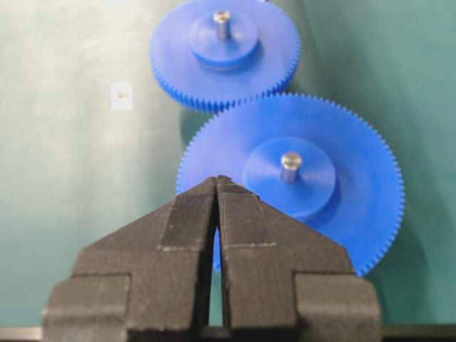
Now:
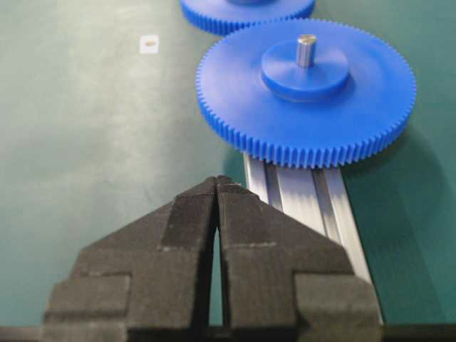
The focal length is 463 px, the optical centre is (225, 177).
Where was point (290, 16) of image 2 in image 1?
[272, 90]
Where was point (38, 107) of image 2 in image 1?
[12, 192]
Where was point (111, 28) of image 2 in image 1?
[78, 71]
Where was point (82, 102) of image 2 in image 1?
[57, 184]
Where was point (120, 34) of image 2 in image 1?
[88, 81]
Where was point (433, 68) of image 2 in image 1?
[423, 122]
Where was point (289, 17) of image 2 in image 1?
[271, 92]
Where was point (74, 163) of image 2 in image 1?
[58, 268]
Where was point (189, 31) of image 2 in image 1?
hidden
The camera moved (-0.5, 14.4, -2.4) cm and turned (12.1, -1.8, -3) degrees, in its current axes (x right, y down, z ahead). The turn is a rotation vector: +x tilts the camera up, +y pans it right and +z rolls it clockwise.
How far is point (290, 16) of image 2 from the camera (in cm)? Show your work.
Match in image 1: (272, 90)
Lens distortion: small
Corrected for the turn = (272, 90) rotated by (-12.1, 1.8, 3) degrees = (288, 192)
Parallax in y = 192 - 16 = 176 px
Pixels from centre = 192 - 177 = 15 px
Depth = (focal length · move down - pixels from centre · move ahead) / parallax = (463 · 14.4 - 15 · (-2.4)) / 176 = (6667.2 - (-36)) / 176 = 6703.2 / 176 = 38.1 cm
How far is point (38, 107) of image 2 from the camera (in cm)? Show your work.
Match in image 1: (12, 192)
Lens distortion: small
Corrected for the turn = (12, 192) rotated by (-12.1, 1.8, 3) degrees = (21, 280)
Parallax in y = 280 - 107 = 173 px
Pixels from centre = 280 - 177 = 103 px
Depth = (focal length · move down - pixels from centre · move ahead) / parallax = (463 · 14.4 - 103 · (-2.4)) / 173 = (6667.2 - (-247.2)) / 173 = 6914.4 / 173 = 40.0 cm
